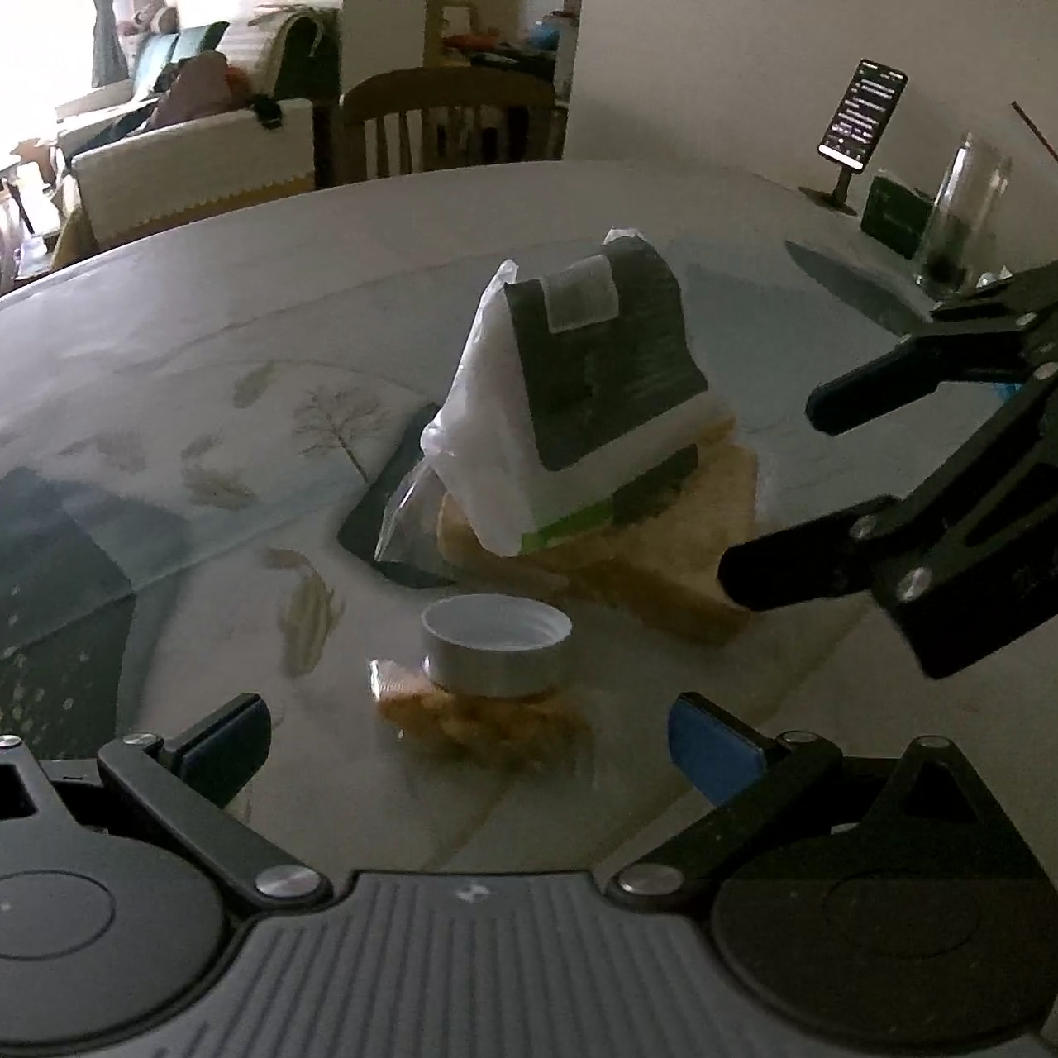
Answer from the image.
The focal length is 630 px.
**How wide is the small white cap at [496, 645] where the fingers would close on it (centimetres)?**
Around 3.8 cm, I'd say.

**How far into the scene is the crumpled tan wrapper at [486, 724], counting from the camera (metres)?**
The crumpled tan wrapper at [486, 724] sits about 0.152 m away.

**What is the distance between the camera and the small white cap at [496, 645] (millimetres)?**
Depth: 151 mm.

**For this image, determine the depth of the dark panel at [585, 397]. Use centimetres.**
It's roughly 15.2 cm from the lens.

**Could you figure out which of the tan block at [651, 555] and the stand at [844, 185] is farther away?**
The stand, by depth.

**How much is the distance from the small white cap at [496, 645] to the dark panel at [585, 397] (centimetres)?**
It's about 6.6 cm.

